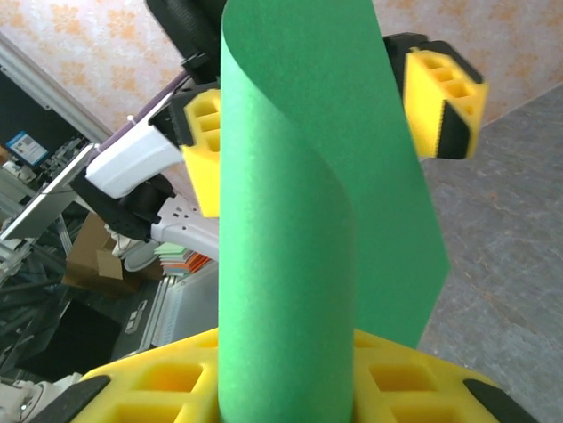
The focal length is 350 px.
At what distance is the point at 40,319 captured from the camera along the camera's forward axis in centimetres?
269.6

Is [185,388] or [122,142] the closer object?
[185,388]

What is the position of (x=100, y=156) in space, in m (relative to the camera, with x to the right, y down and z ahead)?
(-0.220, -0.067, 0.423)

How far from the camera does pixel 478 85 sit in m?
0.165

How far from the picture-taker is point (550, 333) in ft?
1.290

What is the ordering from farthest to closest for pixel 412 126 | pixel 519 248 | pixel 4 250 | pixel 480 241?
pixel 4 250 → pixel 480 241 → pixel 519 248 → pixel 412 126

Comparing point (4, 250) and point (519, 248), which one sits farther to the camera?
point (4, 250)

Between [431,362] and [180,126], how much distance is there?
0.133m

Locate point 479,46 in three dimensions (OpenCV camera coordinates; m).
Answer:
(0.374, -0.310, 0.643)

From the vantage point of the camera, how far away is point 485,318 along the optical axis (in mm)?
446

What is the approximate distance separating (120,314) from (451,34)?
2761mm

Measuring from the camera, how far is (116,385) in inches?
2.41

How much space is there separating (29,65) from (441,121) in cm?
74.7

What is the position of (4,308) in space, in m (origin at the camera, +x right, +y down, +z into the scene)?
(-2.275, 0.795, 2.858)

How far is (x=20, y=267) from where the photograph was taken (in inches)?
115.43

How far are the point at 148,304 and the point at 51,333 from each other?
2.138 feet

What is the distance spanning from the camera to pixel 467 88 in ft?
0.543

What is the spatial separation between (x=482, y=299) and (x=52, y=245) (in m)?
3.572

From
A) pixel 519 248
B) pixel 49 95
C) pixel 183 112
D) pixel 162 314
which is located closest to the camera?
pixel 183 112

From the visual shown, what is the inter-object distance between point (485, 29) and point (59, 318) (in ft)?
9.270

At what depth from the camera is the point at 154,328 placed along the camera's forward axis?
90.7cm

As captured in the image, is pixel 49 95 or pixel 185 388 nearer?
pixel 185 388

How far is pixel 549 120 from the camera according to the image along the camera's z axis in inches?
22.94
